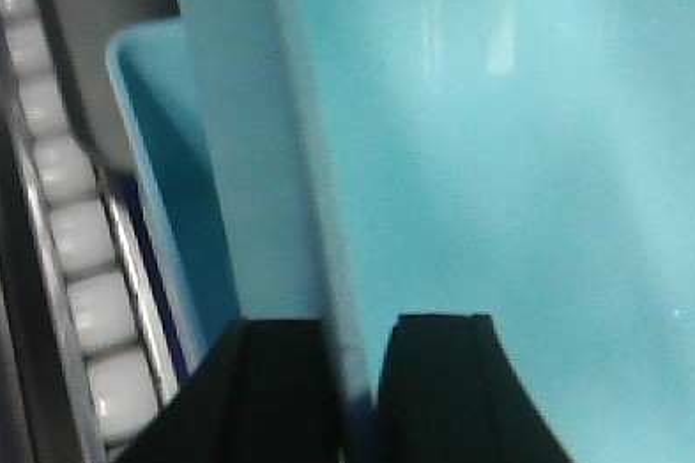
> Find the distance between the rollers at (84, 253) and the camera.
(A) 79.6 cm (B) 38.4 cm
(B) 38.4 cm
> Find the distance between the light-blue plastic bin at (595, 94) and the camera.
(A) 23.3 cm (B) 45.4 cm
(A) 23.3 cm
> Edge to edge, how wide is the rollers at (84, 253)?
2.3 cm
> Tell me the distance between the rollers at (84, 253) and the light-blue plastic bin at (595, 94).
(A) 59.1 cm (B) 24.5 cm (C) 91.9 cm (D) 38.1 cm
(B) 24.5 cm
